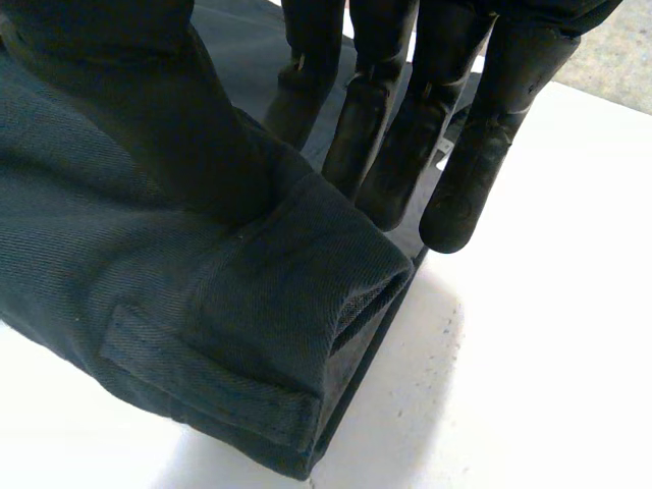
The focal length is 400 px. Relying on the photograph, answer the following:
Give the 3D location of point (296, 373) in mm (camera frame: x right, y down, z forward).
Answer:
(-5, 28, 86)

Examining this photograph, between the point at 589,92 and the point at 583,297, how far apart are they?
1.625 ft

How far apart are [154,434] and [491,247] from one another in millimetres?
181

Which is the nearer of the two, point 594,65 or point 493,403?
point 493,403

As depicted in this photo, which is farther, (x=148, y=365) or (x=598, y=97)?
(x=598, y=97)

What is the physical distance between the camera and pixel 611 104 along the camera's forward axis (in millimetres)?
532

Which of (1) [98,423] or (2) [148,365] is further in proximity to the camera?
(1) [98,423]

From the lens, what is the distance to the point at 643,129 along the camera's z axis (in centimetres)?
47.1

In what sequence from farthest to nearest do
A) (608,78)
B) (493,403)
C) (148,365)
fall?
(608,78)
(493,403)
(148,365)

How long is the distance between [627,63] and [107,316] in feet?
2.214

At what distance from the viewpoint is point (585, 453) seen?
137 mm

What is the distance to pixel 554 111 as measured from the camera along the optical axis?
0.464 m

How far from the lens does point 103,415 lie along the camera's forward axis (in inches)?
4.51

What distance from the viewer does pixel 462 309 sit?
174 millimetres

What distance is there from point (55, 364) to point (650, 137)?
591 mm

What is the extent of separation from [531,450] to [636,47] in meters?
0.599

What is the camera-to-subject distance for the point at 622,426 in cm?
14.9

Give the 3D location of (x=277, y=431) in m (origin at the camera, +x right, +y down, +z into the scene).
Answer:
(-0.010, 0.041, 0.086)

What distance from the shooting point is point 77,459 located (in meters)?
0.106

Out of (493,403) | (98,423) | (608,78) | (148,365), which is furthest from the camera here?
(608,78)

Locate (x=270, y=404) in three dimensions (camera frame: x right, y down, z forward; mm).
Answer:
(-11, 35, 86)

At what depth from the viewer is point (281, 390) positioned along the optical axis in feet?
0.283

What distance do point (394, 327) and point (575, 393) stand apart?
74mm
